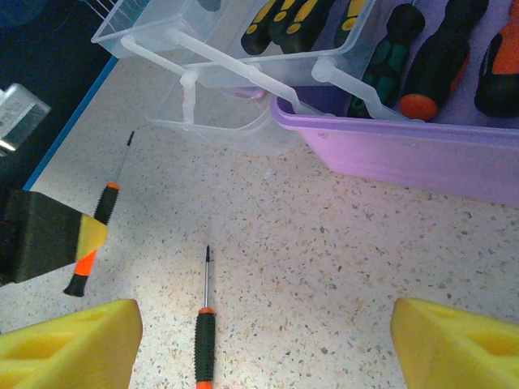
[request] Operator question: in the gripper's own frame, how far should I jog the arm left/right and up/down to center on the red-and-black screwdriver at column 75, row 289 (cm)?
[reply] To line the gripper up with the red-and-black screwdriver at column 75, row 289 in its own frame, it should move 15.1 centimeters to the left and 10.6 centimeters down.
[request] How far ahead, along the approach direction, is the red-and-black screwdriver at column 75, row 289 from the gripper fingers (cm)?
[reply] Around 12.5 centimeters to go.
